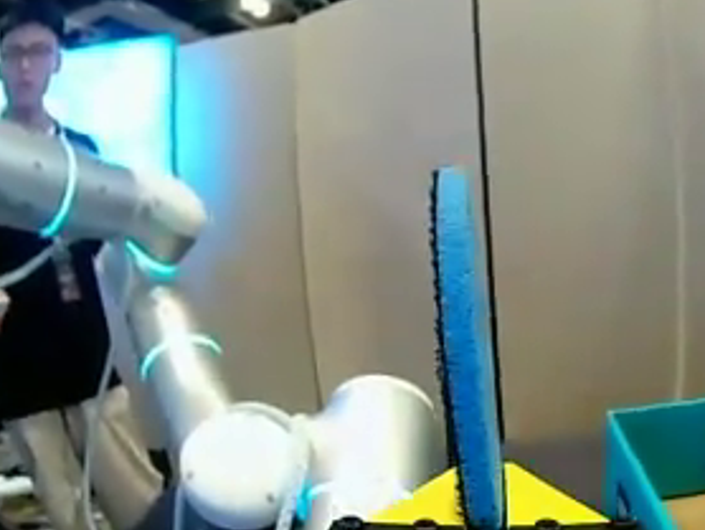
Prompt: depth of the surface at (x=209, y=384)
A) 100.8 cm
B) 193.8 cm
C) 372.7 cm
D) 52.4 cm
Response: D

Prompt: depth of the surface at (x=318, y=112)
A) 189.0 cm
B) 89.4 cm
Response: A

Prompt: depth of the surface at (x=594, y=51)
A) 142.9 cm
B) 586.3 cm
C) 289.4 cm
Response: A

